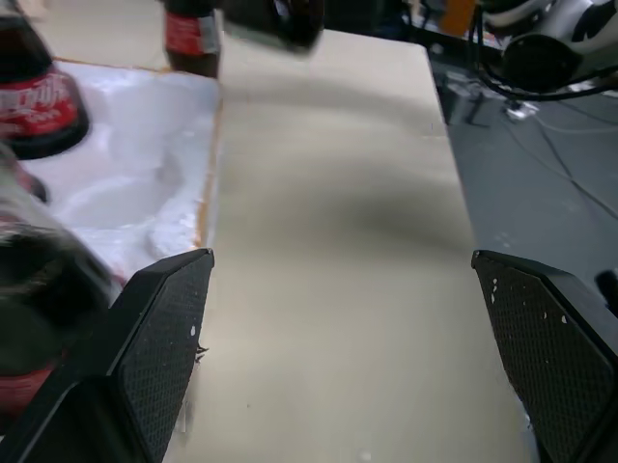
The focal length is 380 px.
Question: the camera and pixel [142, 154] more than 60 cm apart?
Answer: Nope

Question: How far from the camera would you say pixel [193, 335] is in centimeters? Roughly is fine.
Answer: The depth is 9 cm.

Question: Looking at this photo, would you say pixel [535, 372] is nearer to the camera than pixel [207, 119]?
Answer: Yep

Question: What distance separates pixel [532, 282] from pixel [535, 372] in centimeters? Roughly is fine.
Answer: approx 2 cm

